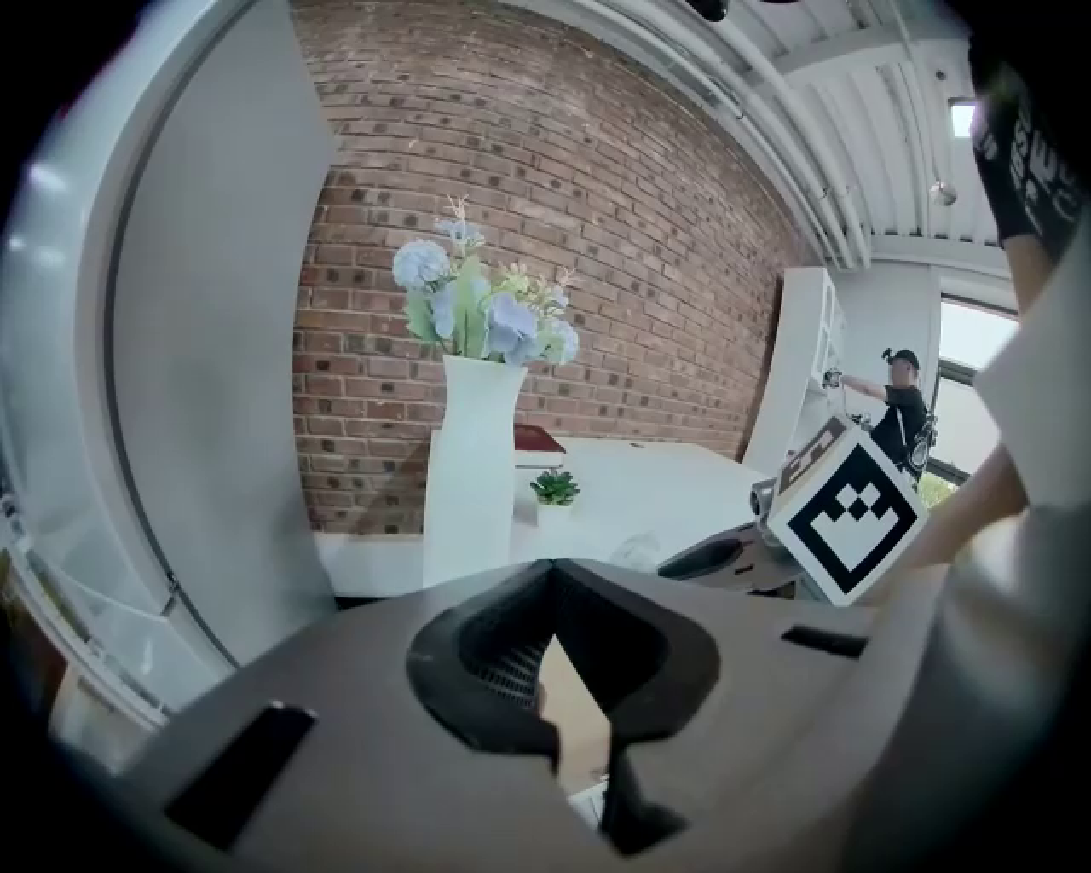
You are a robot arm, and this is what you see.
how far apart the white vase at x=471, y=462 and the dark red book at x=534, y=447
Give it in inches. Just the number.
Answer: 15.8
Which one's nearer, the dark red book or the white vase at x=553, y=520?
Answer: white vase
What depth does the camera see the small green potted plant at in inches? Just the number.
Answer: 14.7
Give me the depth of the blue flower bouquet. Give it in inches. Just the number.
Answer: 7.0
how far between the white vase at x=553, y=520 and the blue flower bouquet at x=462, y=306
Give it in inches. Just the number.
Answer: 12.5
